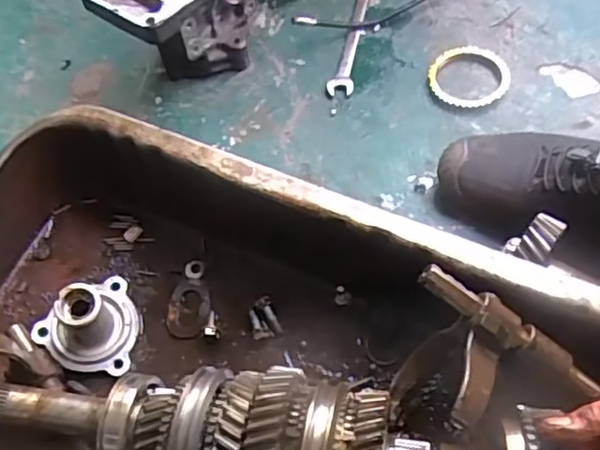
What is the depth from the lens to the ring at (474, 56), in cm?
62.1
